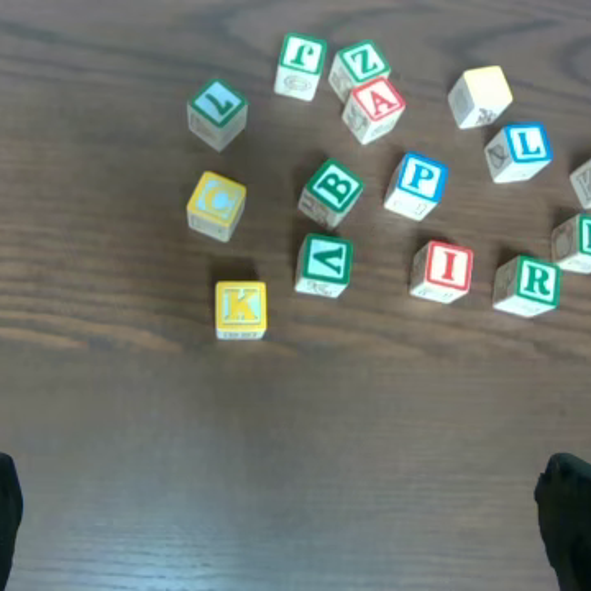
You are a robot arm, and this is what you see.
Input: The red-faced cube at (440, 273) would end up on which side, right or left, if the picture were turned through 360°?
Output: Right.
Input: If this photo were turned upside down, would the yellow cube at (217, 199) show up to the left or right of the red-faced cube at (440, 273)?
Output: Right.
